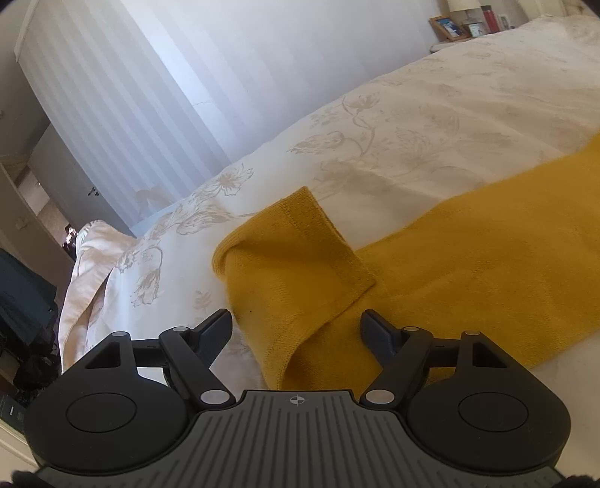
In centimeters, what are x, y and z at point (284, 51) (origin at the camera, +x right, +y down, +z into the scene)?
(-5.1, -79.2, 89.8)

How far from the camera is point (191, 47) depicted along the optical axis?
766 mm

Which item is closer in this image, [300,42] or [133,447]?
[133,447]

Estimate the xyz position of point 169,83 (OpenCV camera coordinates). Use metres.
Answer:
(-0.468, -0.617, 0.809)

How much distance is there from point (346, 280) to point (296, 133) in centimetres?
26.3

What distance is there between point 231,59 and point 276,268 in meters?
1.028

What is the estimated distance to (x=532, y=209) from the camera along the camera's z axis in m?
0.141

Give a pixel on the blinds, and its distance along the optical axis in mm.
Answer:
(157, 82), 812 mm

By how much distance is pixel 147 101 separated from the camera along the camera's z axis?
87.5 centimetres

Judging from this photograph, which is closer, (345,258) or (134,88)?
(345,258)

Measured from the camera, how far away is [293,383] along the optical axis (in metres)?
0.135

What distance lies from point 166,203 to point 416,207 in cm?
131.5

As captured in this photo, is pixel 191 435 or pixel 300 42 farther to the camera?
pixel 300 42

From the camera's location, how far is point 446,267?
6.00 inches

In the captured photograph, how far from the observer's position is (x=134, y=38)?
67.4cm

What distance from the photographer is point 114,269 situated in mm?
291

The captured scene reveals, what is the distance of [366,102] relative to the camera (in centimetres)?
33.6

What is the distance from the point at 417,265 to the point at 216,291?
0.467ft
